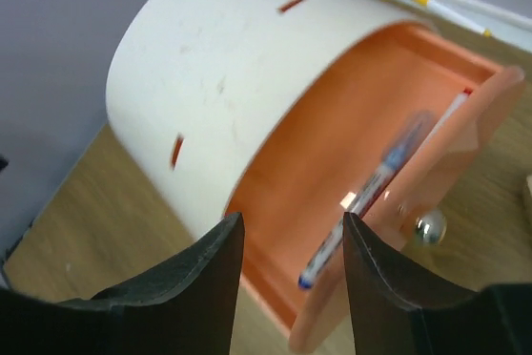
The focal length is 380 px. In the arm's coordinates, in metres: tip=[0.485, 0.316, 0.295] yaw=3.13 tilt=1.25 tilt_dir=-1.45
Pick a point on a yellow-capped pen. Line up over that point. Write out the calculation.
Yellow-capped pen: at (424, 0)
Where the gripper would land: (400, 273)
Gap right in the image: about 0.062 m
Gap up in the image: about 0.331 m
Image right, in the arm's axes = (cos(yaw), sin(yaw)) = (cos(3.13), sin(3.13)) = (-1.000, 0.012)
Image up, in the arm's axes = (-sin(yaw), cos(yaw)) = (-0.012, -1.000)
Move = gap right * image right + gap up * image up = 0.062 * (-1.000, 0.012) + 0.331 * (-0.012, -1.000) = (-0.066, -0.330) m
Goal = tip + move = (0.485, 0.316) + (-0.066, -0.330) = (0.419, -0.014) m
Distance to move = sqrt((-0.066)^2 + (-0.330)^2) = 0.337 m
Already lined up (within 0.02 m)? 0.337 >= 0.02, so no
